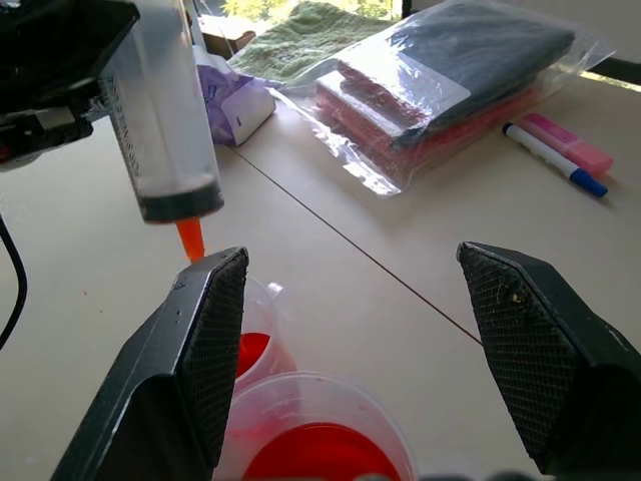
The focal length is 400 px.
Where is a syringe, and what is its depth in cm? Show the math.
Location: (147, 79)
Edge pixels: (118, 140), (207, 122)
Size in the image = √((207 - 118)² + (140 - 122)²) = 91 px
True size ≈ 3.5 cm
Depth = focal length × true size / size in the image = 400 × 3.5 / 91 = 15.4 cm
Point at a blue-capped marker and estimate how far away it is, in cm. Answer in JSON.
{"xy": [577, 175], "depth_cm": 36.1}
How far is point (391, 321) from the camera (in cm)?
30.5
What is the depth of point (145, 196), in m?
0.17
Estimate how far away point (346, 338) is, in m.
0.30
